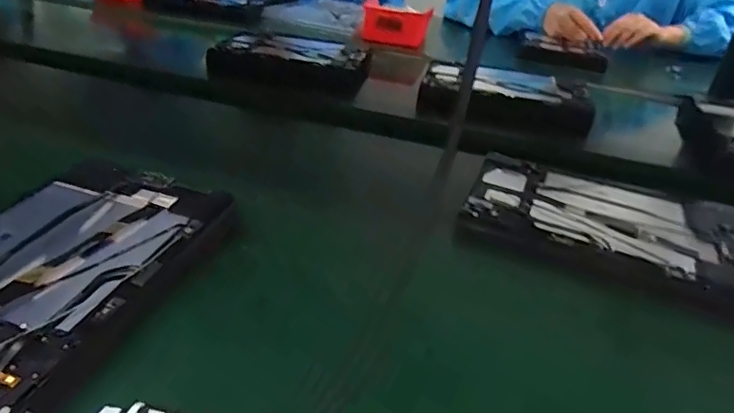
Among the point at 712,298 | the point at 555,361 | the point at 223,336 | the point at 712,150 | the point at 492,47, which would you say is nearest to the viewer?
the point at 223,336

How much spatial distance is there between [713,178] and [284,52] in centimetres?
64.2

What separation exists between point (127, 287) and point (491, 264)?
309 mm

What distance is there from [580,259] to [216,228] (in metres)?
0.313

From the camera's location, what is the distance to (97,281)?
330 millimetres

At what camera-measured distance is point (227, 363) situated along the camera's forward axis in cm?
39.0

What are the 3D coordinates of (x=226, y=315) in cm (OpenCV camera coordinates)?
(-10.7, 8.2, 38.9)

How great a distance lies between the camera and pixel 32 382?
26.3 cm

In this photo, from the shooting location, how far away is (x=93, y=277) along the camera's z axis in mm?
335

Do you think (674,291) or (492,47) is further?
(492,47)

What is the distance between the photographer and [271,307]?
42.5 centimetres

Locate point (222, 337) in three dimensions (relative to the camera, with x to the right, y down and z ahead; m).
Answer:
(-0.109, 0.098, 0.386)

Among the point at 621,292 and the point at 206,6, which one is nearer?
the point at 621,292

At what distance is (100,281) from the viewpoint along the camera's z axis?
33.1 centimetres

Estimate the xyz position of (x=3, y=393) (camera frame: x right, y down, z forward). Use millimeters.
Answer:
(-187, 96, 258)

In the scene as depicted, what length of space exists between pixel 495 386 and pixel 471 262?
0.363 feet

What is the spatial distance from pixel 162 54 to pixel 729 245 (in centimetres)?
129.0

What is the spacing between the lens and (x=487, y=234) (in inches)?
18.88

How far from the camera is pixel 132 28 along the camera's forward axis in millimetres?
1220

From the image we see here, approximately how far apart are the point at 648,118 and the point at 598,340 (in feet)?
2.861

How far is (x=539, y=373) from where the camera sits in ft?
1.554

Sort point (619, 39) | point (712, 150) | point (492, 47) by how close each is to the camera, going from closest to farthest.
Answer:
point (712, 150)
point (619, 39)
point (492, 47)

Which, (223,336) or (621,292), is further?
(621,292)
